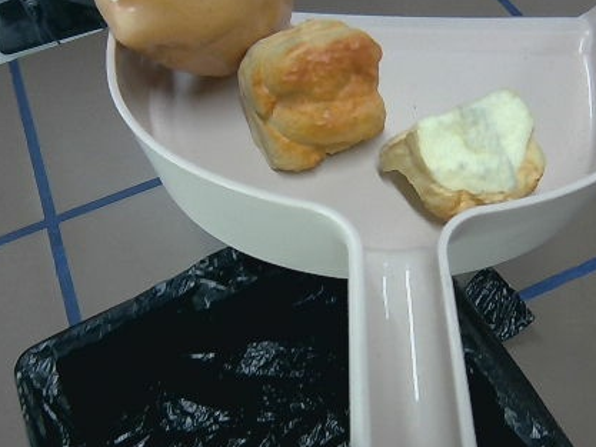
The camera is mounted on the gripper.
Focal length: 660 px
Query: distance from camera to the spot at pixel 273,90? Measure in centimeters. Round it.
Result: 24 centimeters.
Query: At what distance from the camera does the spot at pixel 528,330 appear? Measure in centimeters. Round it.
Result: 45 centimeters.
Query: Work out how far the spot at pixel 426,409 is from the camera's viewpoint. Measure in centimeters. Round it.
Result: 15 centimeters.
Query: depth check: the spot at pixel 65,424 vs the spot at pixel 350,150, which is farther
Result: The spot at pixel 65,424.
